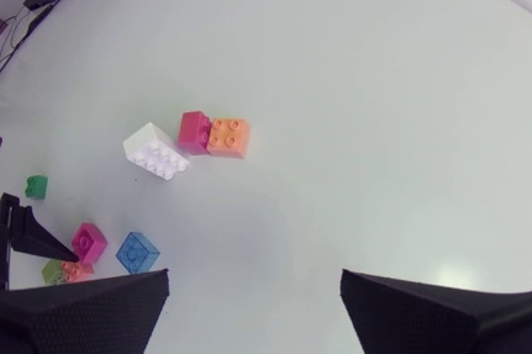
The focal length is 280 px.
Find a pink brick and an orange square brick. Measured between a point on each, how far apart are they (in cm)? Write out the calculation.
Pink brick: at (89, 243), depth ≈ 25.5 cm
Orange square brick: at (228, 135), depth ≈ 24.0 cm
Difference across the image ≈ 18.2 cm
Depth difference = 25.5 - 24.0 = 1.5 cm
Total distance = sqrt(difference across the image^2 + depth difference^2) = sqrt(18.2^2 + 1.5^2) = 18.3 cm
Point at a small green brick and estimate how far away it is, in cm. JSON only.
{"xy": [37, 181], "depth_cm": 30.3}
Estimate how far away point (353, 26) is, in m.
0.254
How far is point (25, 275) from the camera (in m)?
0.306
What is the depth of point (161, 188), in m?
0.269
